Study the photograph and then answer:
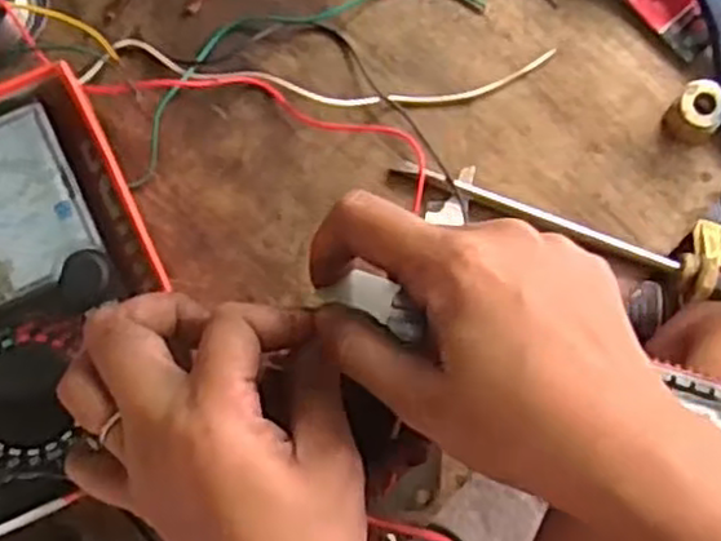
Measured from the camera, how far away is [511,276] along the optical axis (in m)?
0.272

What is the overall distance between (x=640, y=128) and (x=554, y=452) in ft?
0.622

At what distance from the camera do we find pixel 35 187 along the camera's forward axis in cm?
35.9

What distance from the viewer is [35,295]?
348 mm

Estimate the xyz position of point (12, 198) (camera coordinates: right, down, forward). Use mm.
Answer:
(-139, -29, 359)

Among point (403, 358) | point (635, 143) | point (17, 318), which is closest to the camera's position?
point (403, 358)

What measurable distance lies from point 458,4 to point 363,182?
0.096m

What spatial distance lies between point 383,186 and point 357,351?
0.125 m

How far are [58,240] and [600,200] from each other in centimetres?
22.9

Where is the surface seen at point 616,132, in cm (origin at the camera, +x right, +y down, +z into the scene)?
(11.5, -6.2, 39.1)

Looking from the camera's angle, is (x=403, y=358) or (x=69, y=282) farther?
(x=69, y=282)

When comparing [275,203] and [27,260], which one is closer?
[27,260]

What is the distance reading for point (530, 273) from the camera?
27.7 centimetres

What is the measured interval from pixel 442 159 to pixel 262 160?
0.262 feet

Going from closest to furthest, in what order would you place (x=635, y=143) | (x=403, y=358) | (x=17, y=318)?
(x=403, y=358) → (x=17, y=318) → (x=635, y=143)

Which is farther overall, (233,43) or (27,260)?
(233,43)

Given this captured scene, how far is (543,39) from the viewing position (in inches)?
15.85

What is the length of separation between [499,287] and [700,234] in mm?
339

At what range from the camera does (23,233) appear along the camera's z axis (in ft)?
1.167

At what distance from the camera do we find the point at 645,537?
25.1 cm

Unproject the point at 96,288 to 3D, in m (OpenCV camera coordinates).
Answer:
(-0.103, 0.007, 0.347)

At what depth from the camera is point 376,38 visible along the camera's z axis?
1.317 ft

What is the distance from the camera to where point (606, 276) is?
11.85 inches
